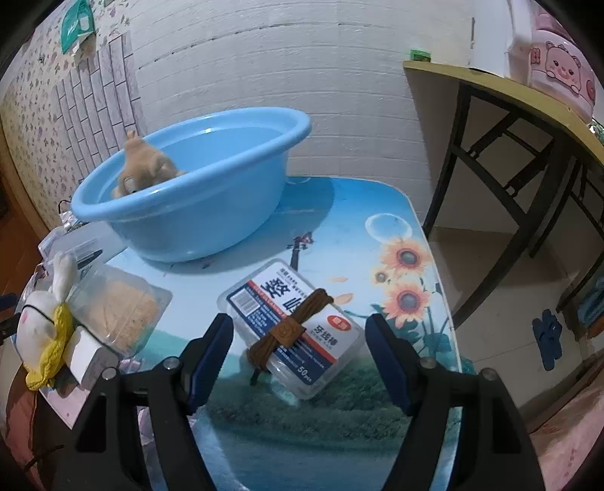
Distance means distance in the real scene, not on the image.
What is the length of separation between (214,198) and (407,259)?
0.165 meters

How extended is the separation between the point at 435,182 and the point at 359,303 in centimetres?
81.8

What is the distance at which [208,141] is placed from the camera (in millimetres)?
285

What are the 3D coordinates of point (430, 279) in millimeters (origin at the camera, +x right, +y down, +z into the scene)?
(110, 20, 172)

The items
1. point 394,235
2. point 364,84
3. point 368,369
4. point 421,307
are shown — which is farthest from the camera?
point 364,84

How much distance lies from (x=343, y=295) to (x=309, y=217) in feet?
0.326

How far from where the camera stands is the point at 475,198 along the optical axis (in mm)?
767

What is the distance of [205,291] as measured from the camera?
0.176 m

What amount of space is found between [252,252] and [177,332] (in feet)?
0.313

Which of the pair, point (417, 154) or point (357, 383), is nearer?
point (357, 383)

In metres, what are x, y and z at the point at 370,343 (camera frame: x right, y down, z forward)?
(0.034, 0.042, 0.101)

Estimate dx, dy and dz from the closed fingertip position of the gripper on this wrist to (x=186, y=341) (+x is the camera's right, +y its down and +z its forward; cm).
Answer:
(-8.2, 2.5, 1.5)

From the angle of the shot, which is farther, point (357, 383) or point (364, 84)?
point (364, 84)

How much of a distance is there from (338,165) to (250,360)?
0.744 meters

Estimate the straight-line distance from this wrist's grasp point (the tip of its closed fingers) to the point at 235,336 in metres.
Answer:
0.052

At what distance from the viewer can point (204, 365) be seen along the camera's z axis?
7.3 centimetres

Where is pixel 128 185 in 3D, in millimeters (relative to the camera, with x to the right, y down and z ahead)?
(-106, -43, 110)

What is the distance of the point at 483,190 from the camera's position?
2.409ft

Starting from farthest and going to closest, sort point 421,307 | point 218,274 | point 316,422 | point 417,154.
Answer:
point 417,154, point 218,274, point 421,307, point 316,422

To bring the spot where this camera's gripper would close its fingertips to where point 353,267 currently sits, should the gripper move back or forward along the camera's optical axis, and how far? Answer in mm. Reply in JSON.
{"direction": "forward", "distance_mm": 58}

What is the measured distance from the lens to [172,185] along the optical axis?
10.6 cm

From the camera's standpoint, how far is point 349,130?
2.155 feet

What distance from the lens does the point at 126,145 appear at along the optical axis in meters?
0.115

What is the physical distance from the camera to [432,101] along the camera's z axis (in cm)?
53.0

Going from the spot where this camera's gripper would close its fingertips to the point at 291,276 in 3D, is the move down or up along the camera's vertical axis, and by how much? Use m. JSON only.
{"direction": "up", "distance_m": 0.024}

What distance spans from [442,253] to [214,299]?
0.968 metres

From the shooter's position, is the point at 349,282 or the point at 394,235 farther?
the point at 394,235
